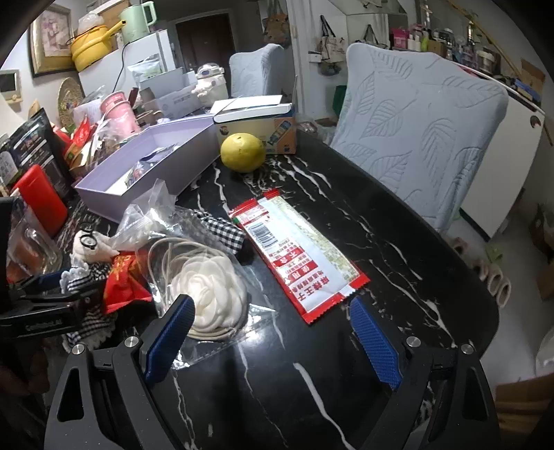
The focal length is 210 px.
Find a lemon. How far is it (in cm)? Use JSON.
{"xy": [242, 152], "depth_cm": 23.7}
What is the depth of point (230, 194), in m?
0.247
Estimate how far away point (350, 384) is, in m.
0.105
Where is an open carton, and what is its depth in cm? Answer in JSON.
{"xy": [256, 121], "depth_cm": 26.3}
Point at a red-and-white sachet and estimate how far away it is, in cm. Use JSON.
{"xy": [298, 263], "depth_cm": 16.2}
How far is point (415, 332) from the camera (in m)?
0.117
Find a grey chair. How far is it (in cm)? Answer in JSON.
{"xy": [419, 138], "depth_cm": 33.8}
